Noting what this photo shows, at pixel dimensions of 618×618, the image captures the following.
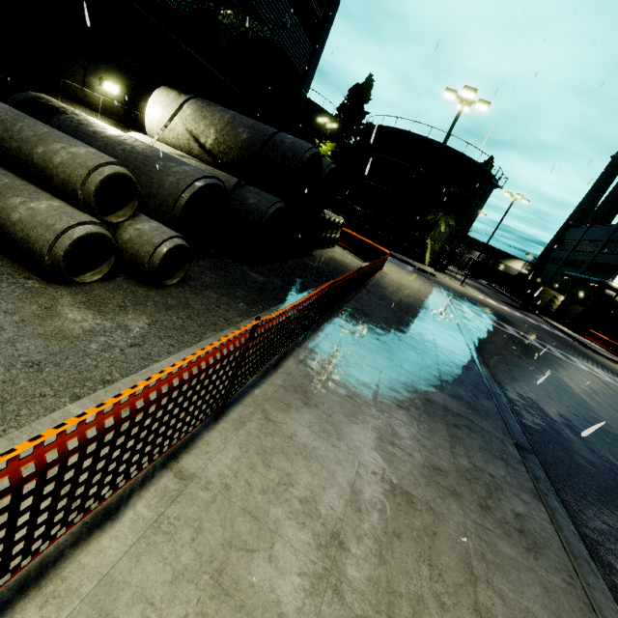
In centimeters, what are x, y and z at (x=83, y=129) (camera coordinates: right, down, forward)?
(-505, -401, 691)

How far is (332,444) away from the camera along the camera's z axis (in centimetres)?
351

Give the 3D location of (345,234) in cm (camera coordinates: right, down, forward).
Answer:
(236, -488, 2016)

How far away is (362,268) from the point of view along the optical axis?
30.3 feet

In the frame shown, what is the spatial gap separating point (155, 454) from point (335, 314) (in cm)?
567

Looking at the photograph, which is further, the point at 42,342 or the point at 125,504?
the point at 42,342

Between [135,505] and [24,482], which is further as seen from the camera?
[135,505]

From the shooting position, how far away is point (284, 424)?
3488 millimetres

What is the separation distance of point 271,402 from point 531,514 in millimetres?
3518

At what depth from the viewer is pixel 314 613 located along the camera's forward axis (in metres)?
2.03

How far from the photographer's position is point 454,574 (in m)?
2.69

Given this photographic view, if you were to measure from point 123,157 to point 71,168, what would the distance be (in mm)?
2511

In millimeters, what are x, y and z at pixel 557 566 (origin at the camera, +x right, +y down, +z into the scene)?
(2617, 2708, 3252)

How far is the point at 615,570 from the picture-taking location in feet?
13.0

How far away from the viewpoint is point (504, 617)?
253 centimetres

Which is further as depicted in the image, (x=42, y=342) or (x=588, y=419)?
(x=588, y=419)

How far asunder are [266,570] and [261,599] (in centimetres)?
17

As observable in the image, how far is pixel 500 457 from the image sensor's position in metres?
4.75

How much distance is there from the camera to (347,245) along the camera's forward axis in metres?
20.2

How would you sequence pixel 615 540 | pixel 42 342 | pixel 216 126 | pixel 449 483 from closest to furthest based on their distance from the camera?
pixel 42 342 → pixel 449 483 → pixel 615 540 → pixel 216 126

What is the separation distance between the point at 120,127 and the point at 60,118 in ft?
12.6

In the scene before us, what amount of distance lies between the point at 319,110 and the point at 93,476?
1813 inches

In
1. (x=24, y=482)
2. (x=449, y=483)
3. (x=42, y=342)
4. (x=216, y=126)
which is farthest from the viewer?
(x=216, y=126)
